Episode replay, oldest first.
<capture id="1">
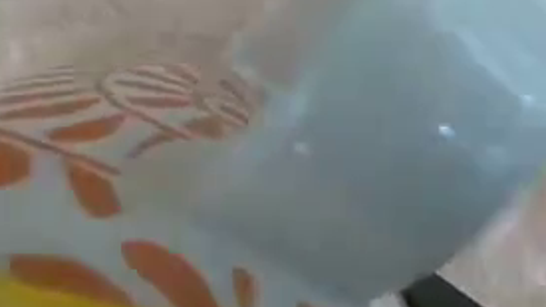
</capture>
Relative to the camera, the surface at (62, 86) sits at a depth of 12.8 centimeters.
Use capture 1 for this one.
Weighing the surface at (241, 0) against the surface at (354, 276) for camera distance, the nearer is the surface at (354, 276).
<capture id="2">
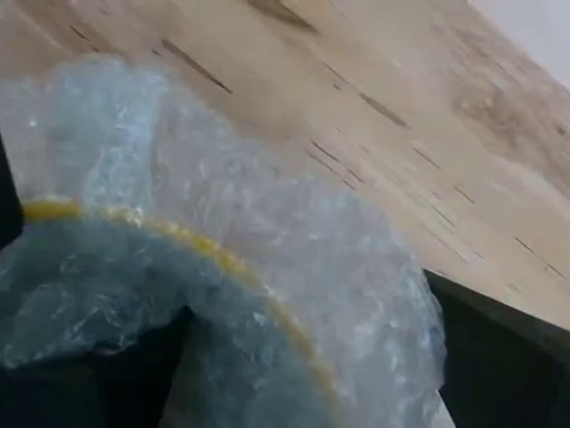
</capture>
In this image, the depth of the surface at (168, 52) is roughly 15.4 centimeters.
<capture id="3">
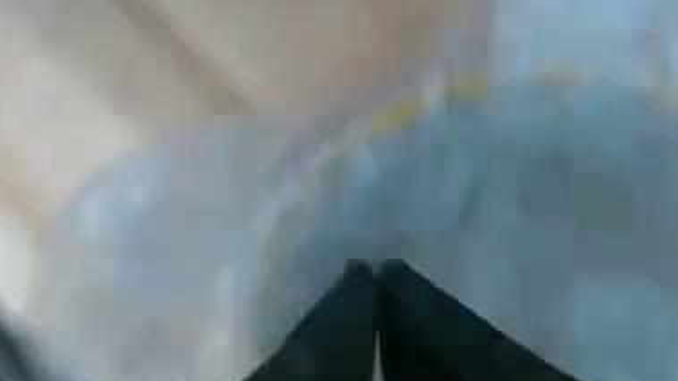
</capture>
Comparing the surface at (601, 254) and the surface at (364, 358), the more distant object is the surface at (601, 254).
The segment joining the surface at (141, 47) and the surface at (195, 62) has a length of 2.0 centimeters.
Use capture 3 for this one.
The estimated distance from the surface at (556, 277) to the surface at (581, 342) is 1.8 centimeters.
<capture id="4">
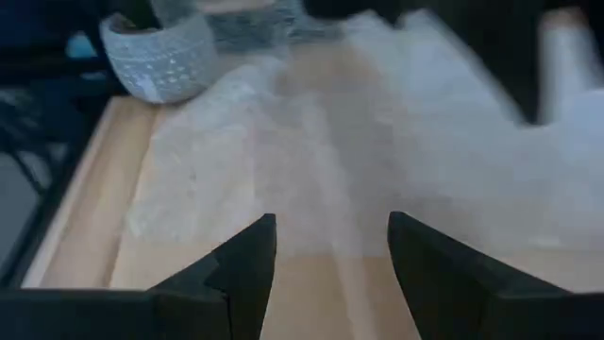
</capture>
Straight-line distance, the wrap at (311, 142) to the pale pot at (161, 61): 14.5 centimeters.
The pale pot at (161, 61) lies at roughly 25.6 centimeters from the camera.
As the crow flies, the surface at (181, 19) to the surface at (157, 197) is 15.2 centimeters.
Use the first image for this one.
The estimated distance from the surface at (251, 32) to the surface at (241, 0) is 0.7 centimeters.
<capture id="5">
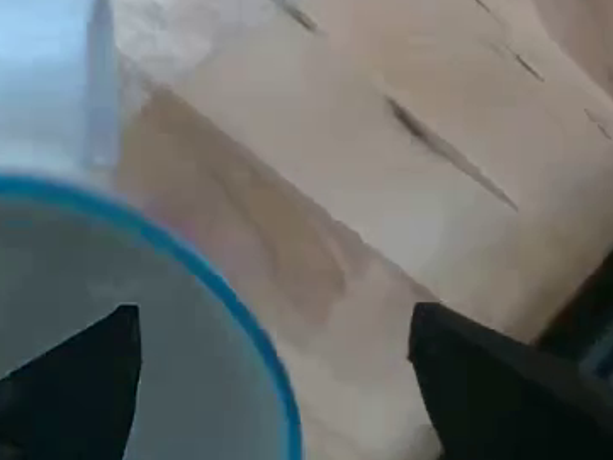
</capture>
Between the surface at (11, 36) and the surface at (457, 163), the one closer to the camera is the surface at (11, 36).
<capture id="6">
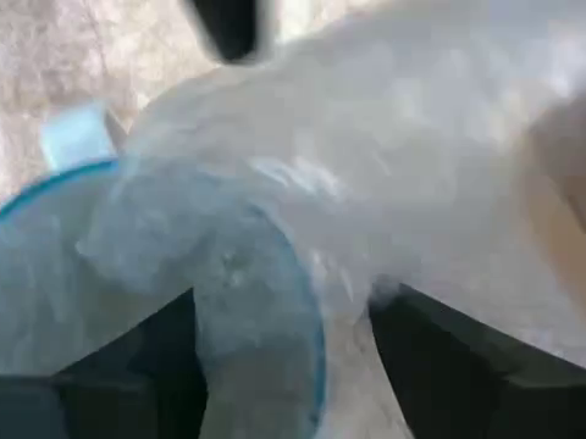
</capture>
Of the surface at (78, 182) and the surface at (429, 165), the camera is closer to the surface at (78, 182).
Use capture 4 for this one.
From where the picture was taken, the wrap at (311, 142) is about 23.9 centimeters away.
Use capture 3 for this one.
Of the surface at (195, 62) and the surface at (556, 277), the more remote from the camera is the surface at (195, 62).
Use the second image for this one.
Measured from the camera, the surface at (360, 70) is 16.3 centimeters away.
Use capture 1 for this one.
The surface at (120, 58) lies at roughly 13.6 centimeters from the camera.
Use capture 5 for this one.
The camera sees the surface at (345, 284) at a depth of 18.3 centimeters.
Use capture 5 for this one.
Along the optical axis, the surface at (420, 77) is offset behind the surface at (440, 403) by 7.8 centimeters.
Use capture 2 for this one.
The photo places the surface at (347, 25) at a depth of 16.4 centimeters.
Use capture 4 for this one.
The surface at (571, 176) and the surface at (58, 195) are 35.5 centimeters apart.
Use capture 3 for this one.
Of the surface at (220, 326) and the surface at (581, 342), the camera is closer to the surface at (581, 342).
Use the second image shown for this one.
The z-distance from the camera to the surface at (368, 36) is 16.5 centimeters.
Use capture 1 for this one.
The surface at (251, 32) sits 13.4 centimeters from the camera.
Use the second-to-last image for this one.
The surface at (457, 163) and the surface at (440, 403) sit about 10.4 centimeters from each other.
